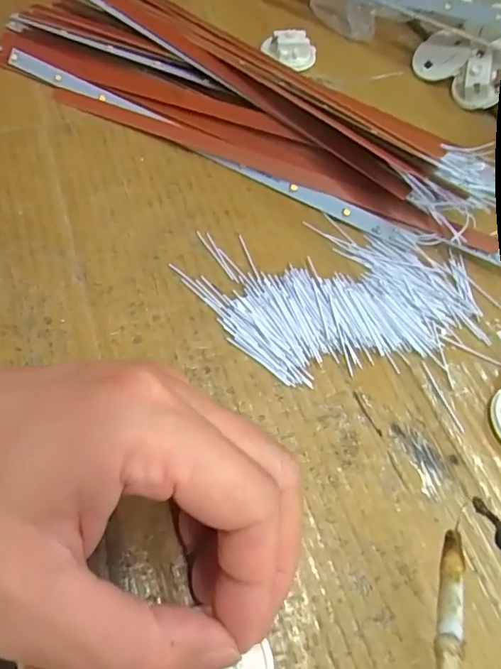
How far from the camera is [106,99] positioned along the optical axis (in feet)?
1.043

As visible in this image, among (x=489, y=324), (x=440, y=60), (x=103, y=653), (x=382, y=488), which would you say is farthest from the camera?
(x=440, y=60)

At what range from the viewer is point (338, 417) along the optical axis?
0.227 m

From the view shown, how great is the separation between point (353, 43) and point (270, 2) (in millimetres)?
77

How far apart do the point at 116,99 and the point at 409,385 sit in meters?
0.239

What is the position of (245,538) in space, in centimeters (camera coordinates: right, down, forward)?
(-0.1, 5.6, 14.2)

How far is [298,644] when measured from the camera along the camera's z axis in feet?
0.587

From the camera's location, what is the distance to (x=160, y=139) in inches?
12.22

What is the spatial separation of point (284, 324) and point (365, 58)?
247 millimetres

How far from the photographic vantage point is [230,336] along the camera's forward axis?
242 millimetres

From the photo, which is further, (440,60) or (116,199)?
(440,60)

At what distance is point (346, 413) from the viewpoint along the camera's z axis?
228 mm

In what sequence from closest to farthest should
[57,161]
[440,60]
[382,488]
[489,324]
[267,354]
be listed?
[382,488], [267,354], [489,324], [57,161], [440,60]

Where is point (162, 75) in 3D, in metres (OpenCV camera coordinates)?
(-0.054, -0.159, 0.320)

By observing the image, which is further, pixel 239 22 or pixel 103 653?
pixel 239 22

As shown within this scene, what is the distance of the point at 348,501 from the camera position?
0.207 meters

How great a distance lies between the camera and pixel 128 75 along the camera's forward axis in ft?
1.040

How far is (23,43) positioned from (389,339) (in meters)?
0.301

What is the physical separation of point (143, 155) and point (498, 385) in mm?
228

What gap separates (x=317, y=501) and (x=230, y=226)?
0.149m

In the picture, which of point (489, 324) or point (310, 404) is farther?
point (489, 324)

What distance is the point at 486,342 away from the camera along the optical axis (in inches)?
9.96

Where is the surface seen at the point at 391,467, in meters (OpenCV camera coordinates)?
(0.059, 0.055, 0.216)
